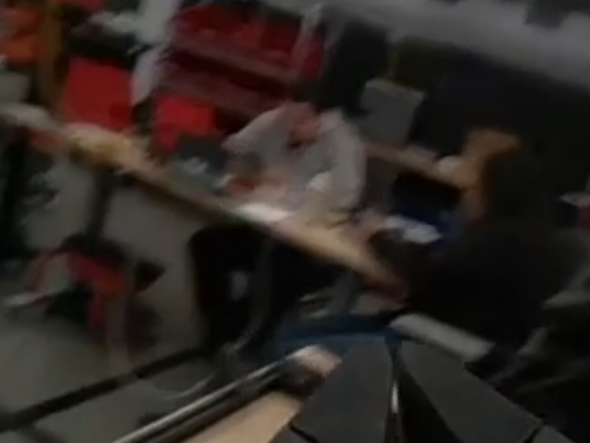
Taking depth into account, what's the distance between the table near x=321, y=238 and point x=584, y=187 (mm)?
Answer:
~3191 mm
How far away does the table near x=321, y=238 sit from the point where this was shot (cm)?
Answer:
229.5 cm.
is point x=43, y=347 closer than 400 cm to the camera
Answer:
yes
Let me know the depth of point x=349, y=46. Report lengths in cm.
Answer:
Maybe 536.4 cm.
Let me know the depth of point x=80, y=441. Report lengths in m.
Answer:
It's about 2.160 m away.
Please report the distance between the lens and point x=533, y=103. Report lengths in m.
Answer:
Looks like 4.906 m.
